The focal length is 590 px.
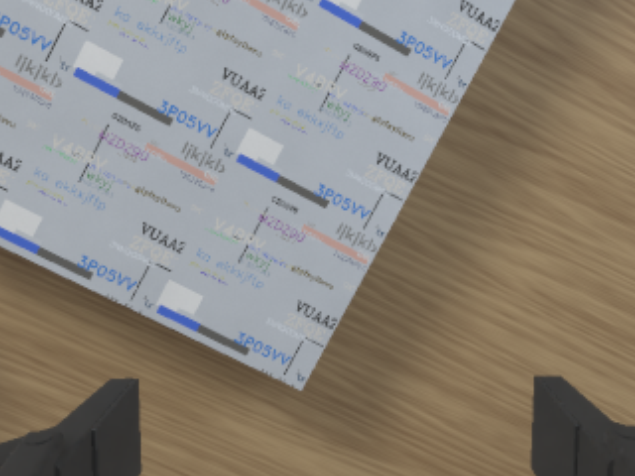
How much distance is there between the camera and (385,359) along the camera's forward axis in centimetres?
23.5

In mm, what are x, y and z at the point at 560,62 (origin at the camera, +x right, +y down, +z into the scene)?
(93, -67, 216)

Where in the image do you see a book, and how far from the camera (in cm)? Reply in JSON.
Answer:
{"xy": [233, 54], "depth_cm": 19.1}

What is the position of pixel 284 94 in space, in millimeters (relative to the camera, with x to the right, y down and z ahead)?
(-11, -48, 193)

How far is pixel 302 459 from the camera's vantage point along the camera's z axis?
0.793 ft

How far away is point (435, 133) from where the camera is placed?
196mm

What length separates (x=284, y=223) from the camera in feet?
0.658

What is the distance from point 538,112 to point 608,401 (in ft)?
0.403

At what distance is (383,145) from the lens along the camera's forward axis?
19.7 centimetres

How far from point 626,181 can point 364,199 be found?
0.359ft

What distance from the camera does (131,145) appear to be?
7.69 inches

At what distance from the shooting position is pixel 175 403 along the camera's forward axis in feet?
0.777

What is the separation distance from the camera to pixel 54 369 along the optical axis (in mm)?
234
